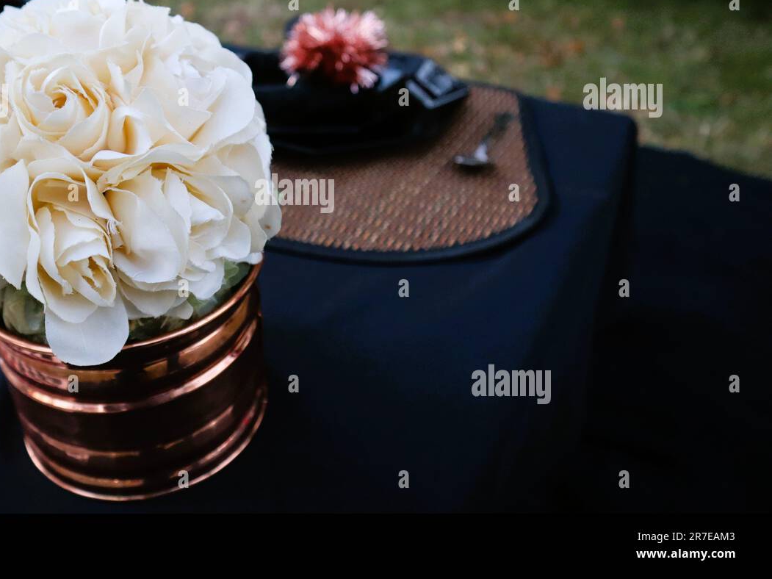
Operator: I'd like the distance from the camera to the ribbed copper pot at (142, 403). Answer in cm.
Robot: 49.4
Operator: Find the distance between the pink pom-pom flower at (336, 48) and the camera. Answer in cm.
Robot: 82.2
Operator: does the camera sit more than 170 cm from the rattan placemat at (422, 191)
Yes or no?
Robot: no
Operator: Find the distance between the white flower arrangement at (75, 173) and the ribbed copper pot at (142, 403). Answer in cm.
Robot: 14.7
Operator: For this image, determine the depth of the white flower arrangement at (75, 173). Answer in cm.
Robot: 44.7
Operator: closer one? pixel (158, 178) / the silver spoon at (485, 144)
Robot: pixel (158, 178)
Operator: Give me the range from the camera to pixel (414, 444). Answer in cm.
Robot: 56.5
